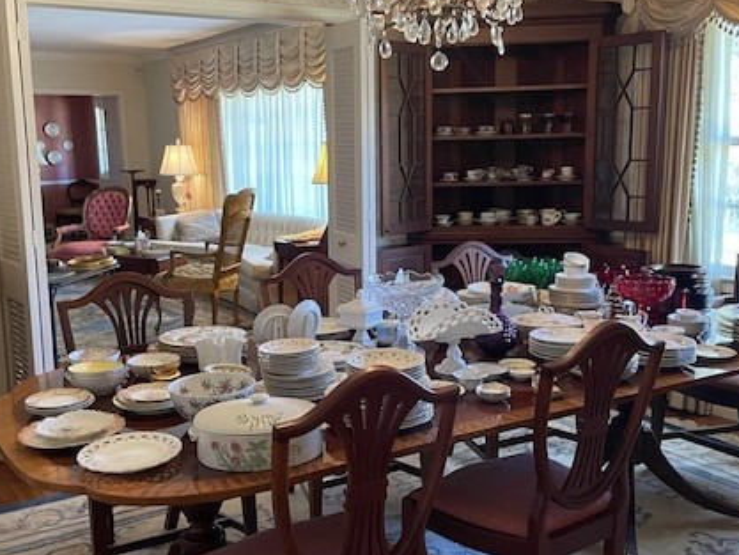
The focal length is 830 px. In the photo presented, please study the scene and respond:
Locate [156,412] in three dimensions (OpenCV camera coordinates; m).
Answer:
(-0.54, 0.34, 2.12)

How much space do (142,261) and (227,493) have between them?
5672 mm

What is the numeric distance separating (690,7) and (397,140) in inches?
63.8

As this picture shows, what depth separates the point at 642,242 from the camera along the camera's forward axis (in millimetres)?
4547

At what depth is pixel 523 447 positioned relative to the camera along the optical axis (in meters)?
3.85

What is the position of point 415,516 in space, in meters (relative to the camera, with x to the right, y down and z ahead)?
(0.10, 0.53, 1.85)

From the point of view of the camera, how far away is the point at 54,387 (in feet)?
7.69

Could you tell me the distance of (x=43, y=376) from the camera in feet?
7.98

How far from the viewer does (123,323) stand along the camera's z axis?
113 inches

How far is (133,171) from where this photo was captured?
402 inches

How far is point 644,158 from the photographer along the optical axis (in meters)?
4.47

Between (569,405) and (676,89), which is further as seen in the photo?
(676,89)

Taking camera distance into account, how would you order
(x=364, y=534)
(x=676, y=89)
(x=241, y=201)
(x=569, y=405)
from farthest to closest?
1. (x=241, y=201)
2. (x=676, y=89)
3. (x=569, y=405)
4. (x=364, y=534)

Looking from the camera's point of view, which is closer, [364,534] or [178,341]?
[364,534]

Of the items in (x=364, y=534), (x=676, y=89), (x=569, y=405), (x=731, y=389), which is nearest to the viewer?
(x=364, y=534)

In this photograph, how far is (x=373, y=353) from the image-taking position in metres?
2.41

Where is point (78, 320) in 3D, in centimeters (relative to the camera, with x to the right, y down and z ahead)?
(-251, 37, 718)

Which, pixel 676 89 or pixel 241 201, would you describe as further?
pixel 241 201

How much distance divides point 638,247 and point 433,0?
7.98 ft

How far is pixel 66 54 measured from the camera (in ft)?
33.3

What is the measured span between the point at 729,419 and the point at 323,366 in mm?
2883

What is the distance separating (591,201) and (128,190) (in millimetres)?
7457

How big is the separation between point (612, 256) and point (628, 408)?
6.71 feet
